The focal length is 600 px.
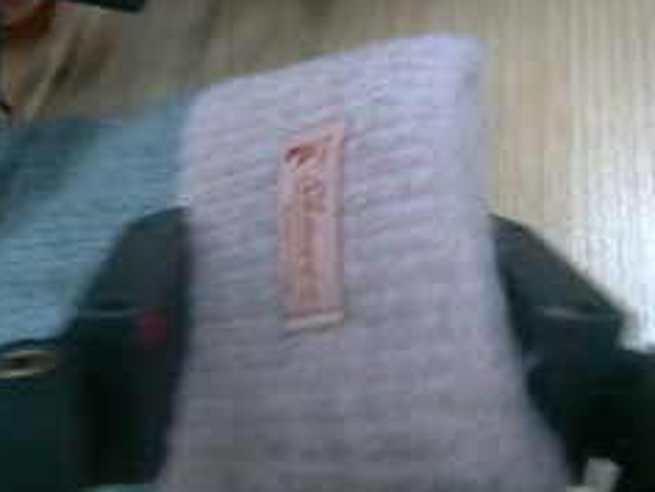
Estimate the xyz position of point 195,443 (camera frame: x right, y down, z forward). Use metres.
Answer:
(-0.020, 0.030, 0.090)

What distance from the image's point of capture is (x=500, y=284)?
3.42 inches

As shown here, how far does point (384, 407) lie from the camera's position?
8.3 centimetres

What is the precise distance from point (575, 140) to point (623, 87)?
0.016 metres

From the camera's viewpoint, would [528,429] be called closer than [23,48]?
Yes

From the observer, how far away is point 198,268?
0.324ft

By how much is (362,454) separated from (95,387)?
0.037 meters

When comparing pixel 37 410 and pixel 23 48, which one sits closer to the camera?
pixel 37 410

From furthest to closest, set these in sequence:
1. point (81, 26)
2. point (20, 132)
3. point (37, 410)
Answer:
point (81, 26), point (20, 132), point (37, 410)

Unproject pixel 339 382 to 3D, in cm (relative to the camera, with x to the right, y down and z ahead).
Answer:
(0.2, 1.9, 8.6)

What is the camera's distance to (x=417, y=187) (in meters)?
0.092

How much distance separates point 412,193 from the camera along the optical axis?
0.303 feet

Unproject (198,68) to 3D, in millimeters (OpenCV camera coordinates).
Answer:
(-36, -49, 162)

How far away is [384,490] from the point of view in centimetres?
8.2

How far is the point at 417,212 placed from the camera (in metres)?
0.091

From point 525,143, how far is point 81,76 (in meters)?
0.126

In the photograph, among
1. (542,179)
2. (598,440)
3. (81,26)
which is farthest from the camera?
(81,26)

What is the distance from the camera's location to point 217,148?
112 millimetres

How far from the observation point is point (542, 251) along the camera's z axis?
0.089m

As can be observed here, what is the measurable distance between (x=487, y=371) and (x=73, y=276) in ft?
0.260

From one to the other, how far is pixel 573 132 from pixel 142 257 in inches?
3.56

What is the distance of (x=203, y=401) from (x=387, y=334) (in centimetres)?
3.0

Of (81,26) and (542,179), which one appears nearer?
(542,179)
